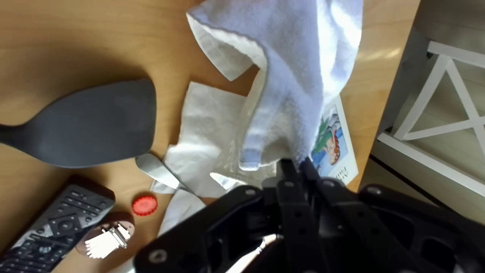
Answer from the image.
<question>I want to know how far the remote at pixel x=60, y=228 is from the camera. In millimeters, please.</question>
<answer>I'd estimate 301 mm.</answer>
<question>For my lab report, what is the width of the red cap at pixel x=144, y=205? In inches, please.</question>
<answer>My estimate is 1.3 in.</answer>
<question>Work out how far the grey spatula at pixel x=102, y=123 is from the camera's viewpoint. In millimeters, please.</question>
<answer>It's roughly 273 mm from the lens.</answer>
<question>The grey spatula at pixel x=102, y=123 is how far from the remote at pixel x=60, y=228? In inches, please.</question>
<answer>5.1 in or so.</answer>
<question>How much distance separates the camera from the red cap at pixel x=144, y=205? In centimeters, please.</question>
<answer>About 36.6 cm from the camera.</answer>
